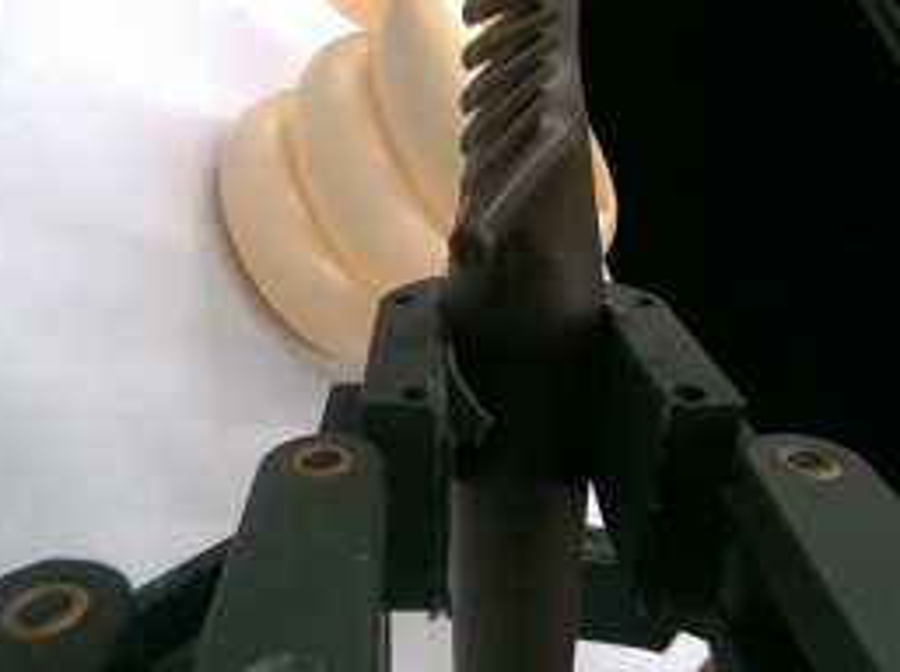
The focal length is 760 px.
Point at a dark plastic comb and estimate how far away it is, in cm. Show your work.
Location: (523, 288)
Edges: (453, 336), (590, 336)
Size in pixels = 590 - 453 = 137 px
Physical size ≈ 1.7 cm
Depth = focal length · physical size / size in pixels = 760 · 1.7 / 137 = 9.4 cm
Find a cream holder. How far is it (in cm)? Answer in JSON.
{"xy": [341, 159], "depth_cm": 21.2}
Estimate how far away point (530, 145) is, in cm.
9.1
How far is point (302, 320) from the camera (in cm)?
23.5
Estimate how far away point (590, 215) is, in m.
0.10
